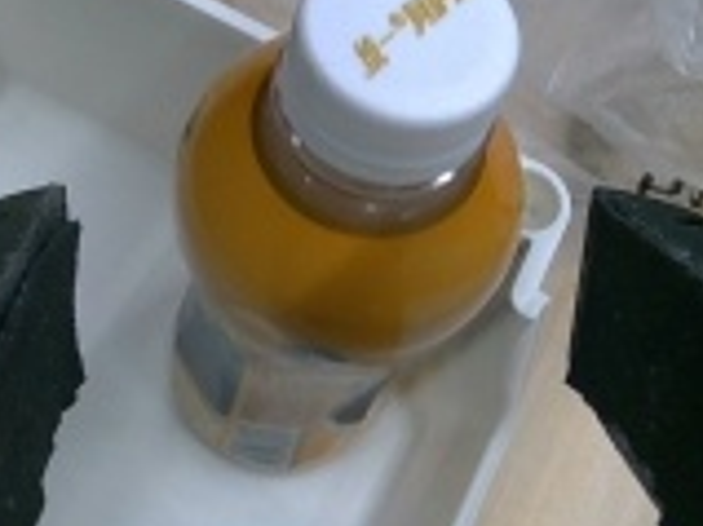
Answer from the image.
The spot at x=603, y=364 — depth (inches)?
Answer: 4.0
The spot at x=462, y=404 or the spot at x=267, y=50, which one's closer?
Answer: spot at x=267, y=50
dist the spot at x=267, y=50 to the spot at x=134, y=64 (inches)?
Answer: 4.3
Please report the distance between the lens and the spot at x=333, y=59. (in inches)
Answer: 4.7
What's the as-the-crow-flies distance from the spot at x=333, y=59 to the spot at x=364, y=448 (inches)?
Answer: 6.7
